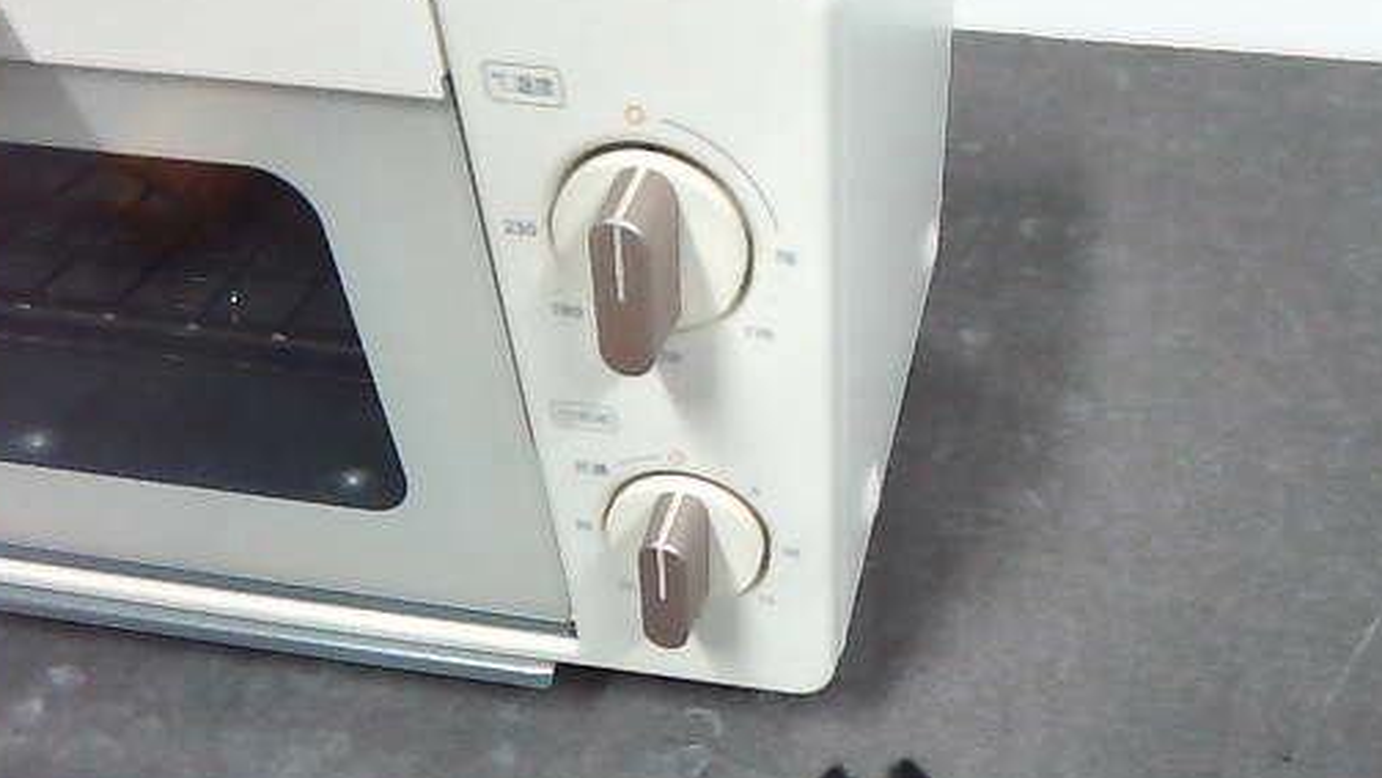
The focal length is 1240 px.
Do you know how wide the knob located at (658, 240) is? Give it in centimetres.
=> ~2.8 cm
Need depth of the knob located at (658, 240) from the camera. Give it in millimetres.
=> ~207 mm
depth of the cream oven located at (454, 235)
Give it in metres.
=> ~0.230 m
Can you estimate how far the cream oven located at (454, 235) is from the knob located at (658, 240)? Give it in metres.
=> ~0.047 m
